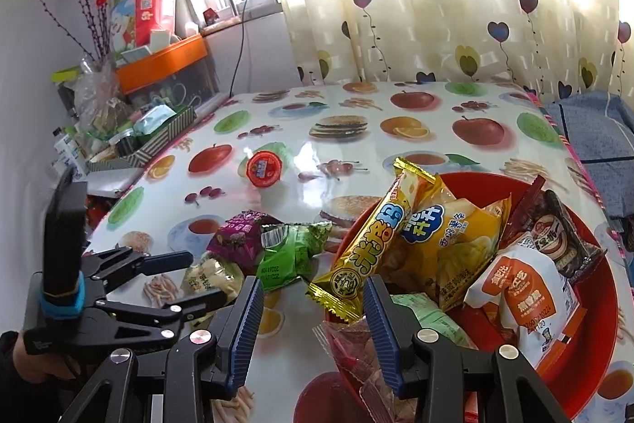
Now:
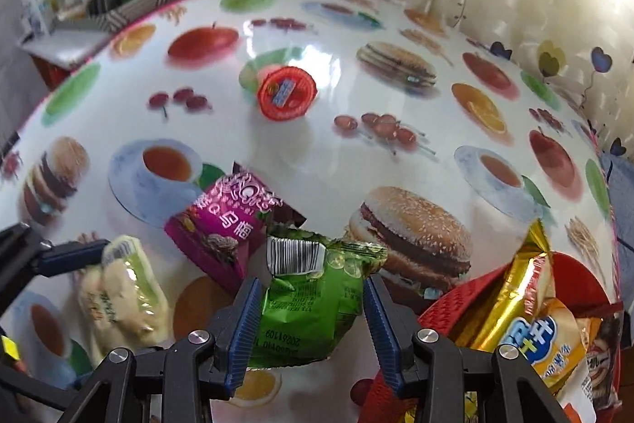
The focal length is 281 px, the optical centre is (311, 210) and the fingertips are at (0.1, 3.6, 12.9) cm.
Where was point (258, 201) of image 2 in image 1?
[253, 216]
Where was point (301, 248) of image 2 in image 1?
[277, 231]
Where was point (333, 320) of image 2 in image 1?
[293, 252]
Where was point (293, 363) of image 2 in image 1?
[279, 284]
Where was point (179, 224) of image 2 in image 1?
[213, 242]
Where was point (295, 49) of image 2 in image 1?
[269, 144]
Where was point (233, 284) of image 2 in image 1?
[246, 260]
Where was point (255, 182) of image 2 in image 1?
[252, 212]
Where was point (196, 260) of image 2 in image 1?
[226, 257]
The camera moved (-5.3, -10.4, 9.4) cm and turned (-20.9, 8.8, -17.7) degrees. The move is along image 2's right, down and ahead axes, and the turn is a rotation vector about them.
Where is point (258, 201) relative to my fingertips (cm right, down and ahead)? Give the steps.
Same point in image 1: (253, 216)
Lens distortion: small
With the camera's turn undone = (253, 216) rotated by (20.9, -8.8, 17.7) degrees = (218, 81)
Parallax in y = 81 - 201 = -120 px
Pixels from centre = 81 - 210 = -129 px
Depth = (focal length × move down - pixels from centre × move ahead) / parallax = (281 × (-10.4) - (-129) × 9.4) / (-120) = (-2922.4 - (-1212.6)) / (-120) = -1709.8 / (-120) = 14.2 cm
Right of the camera = (x - centre x) × depth / focal length = (258 - 311) × 14.2 / 281 = -2.7 cm
Down from the camera = (y - centre y) × depth / focal length = (201 - 210) × 14.2 / 281 = -0.5 cm
From the fingertips = (right, down, depth) - fingertips = (-2.7, -0.5, 14.2) - (0.1, 3.6, 12.9) = (-2.8, -4.1, 1.3) cm
Between the fingers? no
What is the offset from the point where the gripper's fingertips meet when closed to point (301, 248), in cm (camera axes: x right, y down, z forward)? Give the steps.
Same point in image 1: (277, 231)
Lens distortion: small
With the camera's turn undone = (277, 231) rotated by (20.9, -8.8, 17.7) degrees = (241, 107)
Parallax in y = 107 - 248 = -141 px
Pixels from centre = 107 - 210 = -103 px
Depth = (focal length × move down - pixels from centre × move ahead) / parallax = (281 × (-10.4) - (-103) × 9.4) / (-141) = (-2922.4 - (-968.2)) / (-141) = -1954.2 / (-141) = 13.9 cm
Right of the camera = (x - centre x) × depth / focal length = (301 - 311) × 13.9 / 281 = -0.5 cm
Down from the camera = (y - centre y) × depth / focal length = (248 - 210) × 13.9 / 281 = 1.9 cm
From the fingertips = (right, down, depth) - fingertips = (-0.5, 1.9, 13.9) - (0.1, 3.6, 12.9) = (-0.6, -1.7, 1.0) cm
Between the fingers? maybe
